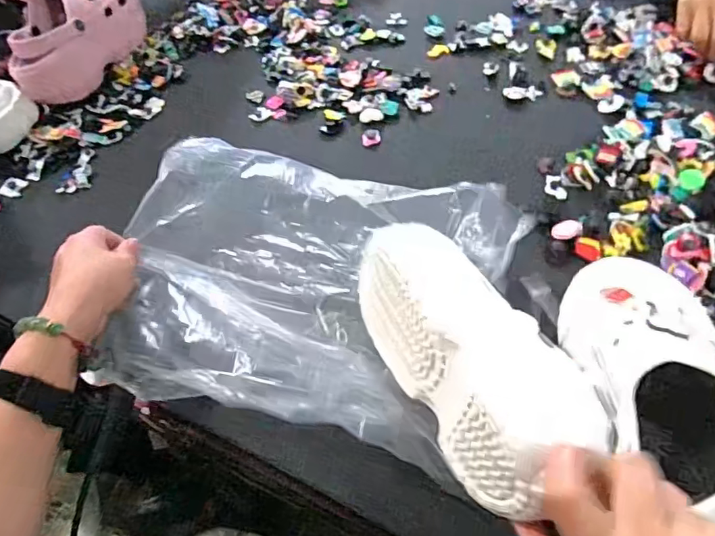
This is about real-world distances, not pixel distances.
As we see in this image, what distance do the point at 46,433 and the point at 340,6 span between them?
751mm

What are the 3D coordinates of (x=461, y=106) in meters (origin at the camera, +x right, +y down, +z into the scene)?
(0.131, -0.205, 0.672)

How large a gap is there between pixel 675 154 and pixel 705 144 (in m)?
0.033

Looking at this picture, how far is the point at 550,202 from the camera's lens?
0.555 metres

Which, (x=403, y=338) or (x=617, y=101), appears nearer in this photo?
(x=403, y=338)

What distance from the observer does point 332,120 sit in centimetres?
66.2

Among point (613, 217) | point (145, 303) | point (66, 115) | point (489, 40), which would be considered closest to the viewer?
point (145, 303)

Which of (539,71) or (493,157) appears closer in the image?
(493,157)

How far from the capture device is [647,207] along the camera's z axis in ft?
1.763

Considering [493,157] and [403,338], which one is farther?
[493,157]

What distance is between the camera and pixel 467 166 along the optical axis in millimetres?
604

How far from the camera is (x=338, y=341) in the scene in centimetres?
46.1

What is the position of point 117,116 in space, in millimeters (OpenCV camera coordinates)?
(-323, -203, 683)

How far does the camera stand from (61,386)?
375 millimetres

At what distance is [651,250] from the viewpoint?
0.510 meters

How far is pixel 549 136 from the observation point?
63.1cm

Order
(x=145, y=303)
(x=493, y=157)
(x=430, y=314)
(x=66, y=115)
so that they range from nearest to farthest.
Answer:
(x=430, y=314) → (x=145, y=303) → (x=493, y=157) → (x=66, y=115)

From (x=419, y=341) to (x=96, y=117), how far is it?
1.841ft

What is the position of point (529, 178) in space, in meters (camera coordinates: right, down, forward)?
(0.188, -0.098, 0.583)

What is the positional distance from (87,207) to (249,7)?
0.422 meters

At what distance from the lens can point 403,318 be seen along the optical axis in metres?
0.378

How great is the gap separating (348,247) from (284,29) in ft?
1.462

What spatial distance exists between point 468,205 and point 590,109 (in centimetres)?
27.8
